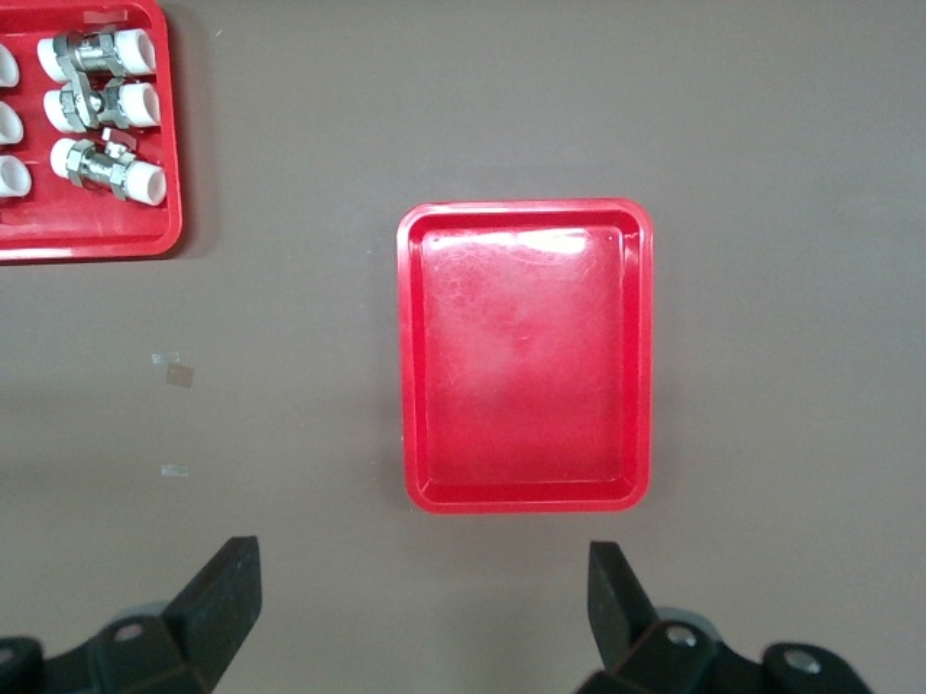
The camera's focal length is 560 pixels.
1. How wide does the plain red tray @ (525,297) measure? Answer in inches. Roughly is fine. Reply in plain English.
10 inches or so.
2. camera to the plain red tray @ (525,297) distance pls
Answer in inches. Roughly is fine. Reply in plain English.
24 inches.
